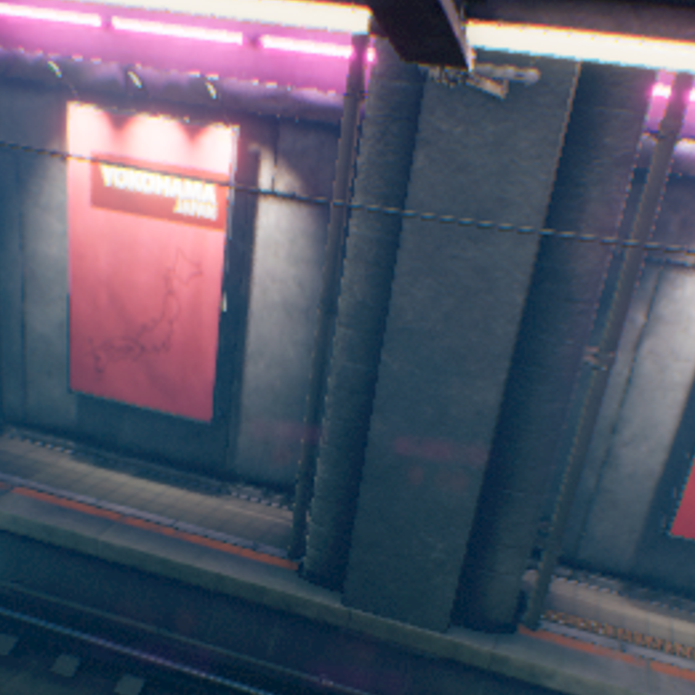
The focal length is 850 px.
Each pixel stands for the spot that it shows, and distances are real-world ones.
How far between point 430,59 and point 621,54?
74 centimetres

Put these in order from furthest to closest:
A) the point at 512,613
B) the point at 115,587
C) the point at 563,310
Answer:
1. the point at 115,587
2. the point at 512,613
3. the point at 563,310

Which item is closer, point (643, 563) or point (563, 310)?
point (563, 310)

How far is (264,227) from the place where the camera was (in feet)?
44.7

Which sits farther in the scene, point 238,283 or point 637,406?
point 238,283

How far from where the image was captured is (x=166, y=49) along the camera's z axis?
13912 mm

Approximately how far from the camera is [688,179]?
1182 cm

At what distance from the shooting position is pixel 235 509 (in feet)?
45.5

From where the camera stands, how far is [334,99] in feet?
41.9

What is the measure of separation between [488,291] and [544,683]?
16.8 ft

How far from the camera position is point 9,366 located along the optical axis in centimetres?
1553

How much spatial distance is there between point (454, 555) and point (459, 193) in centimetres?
437

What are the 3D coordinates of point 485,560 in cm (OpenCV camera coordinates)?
(184, 288, 1109)

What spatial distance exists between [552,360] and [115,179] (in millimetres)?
7122

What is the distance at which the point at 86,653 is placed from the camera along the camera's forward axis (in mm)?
11178

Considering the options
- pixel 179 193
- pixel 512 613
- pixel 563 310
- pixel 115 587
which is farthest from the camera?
pixel 179 193

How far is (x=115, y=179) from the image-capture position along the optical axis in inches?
530

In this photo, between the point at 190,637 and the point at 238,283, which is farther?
the point at 238,283

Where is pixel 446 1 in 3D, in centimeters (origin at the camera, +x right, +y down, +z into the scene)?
(32, -110, 318)

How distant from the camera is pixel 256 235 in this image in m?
13.7

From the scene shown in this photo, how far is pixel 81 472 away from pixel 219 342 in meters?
3.55

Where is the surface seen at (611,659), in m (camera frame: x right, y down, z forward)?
(3.57, 4.23, 11.02)

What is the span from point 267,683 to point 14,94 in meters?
9.95
